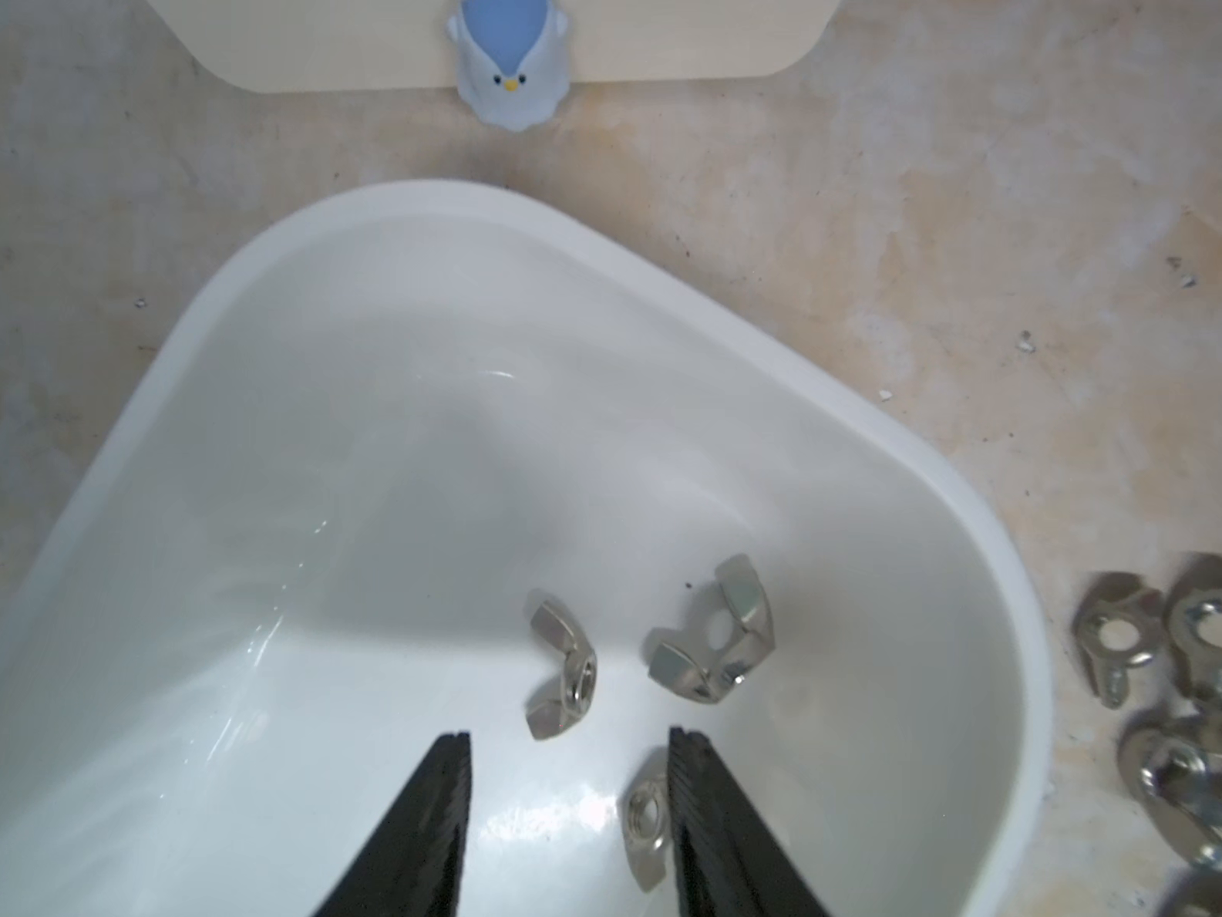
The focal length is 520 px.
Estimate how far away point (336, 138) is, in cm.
15.5
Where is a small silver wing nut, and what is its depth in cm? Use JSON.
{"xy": [645, 824], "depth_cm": 14.3}
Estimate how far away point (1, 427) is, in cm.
14.9
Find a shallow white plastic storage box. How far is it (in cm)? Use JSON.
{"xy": [422, 200], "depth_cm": 8.7}
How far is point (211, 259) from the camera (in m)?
0.15
